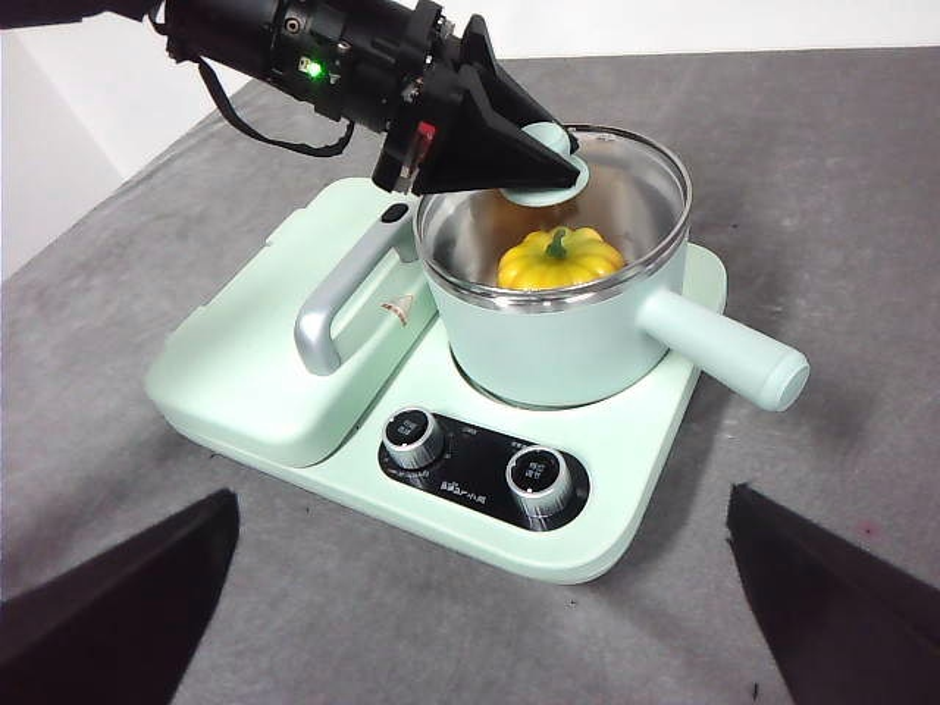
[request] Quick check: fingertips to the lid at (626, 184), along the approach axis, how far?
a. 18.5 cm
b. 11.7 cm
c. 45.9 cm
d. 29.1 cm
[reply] d
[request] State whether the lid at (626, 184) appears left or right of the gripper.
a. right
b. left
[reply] a
